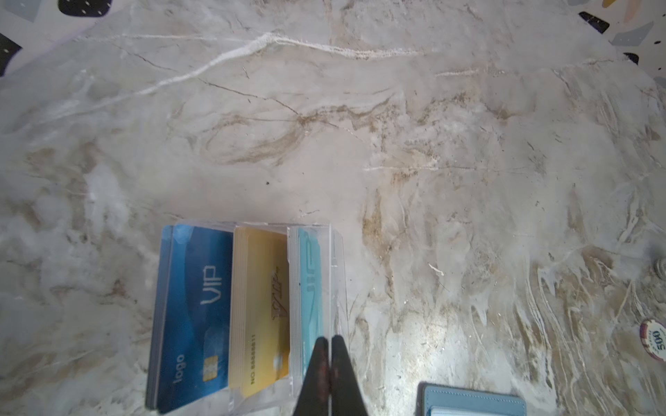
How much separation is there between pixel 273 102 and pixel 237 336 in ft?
0.661

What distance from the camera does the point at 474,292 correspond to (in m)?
0.233

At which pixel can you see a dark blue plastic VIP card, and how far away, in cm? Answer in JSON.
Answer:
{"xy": [194, 306], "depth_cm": 13.1}

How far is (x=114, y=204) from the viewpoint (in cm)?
19.1

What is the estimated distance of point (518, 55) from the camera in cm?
32.5

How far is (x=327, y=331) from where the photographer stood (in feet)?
0.629

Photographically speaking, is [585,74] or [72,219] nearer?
[72,219]

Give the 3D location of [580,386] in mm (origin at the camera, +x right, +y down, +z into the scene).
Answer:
(251, 155, 232)

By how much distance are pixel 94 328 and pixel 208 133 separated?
166mm

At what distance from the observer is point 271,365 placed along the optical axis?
5.64 inches

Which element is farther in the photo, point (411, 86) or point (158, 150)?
point (411, 86)

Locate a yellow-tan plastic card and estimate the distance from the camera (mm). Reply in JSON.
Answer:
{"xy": [261, 306], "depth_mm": 145}

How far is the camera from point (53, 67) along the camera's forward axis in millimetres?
206

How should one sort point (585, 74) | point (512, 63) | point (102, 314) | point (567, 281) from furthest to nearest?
1. point (585, 74)
2. point (512, 63)
3. point (567, 281)
4. point (102, 314)

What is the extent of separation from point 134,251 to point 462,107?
1.195 feet

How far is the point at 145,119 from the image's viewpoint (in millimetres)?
210

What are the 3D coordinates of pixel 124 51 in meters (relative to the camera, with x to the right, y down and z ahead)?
(-0.192, -0.148, 0.221)

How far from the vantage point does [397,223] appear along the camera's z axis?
0.768ft

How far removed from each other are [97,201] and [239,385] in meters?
0.179
